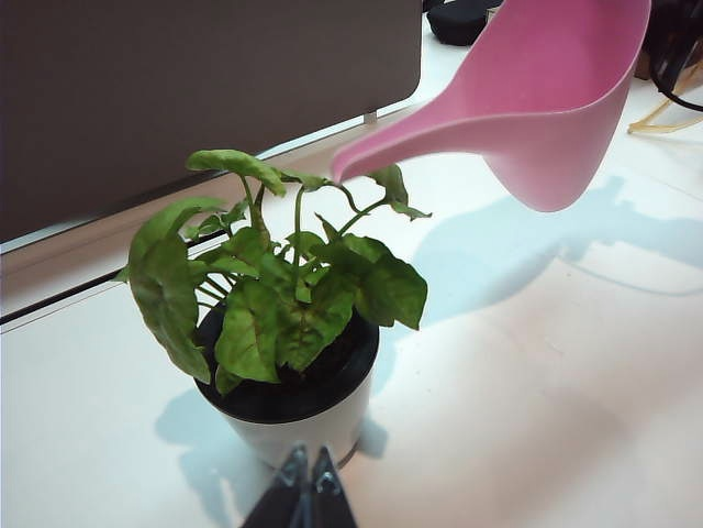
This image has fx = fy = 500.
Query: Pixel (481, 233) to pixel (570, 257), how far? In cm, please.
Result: The distance is about 10.6 cm.
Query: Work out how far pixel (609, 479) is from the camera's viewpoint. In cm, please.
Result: 39.4 cm, roughly.
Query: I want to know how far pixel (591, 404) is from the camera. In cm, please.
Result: I'd say 44.2 cm.
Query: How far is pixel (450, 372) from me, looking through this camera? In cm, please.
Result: I'd say 47.5 cm.
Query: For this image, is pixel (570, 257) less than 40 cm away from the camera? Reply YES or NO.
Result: NO
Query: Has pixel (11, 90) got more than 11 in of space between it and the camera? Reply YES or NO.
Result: YES
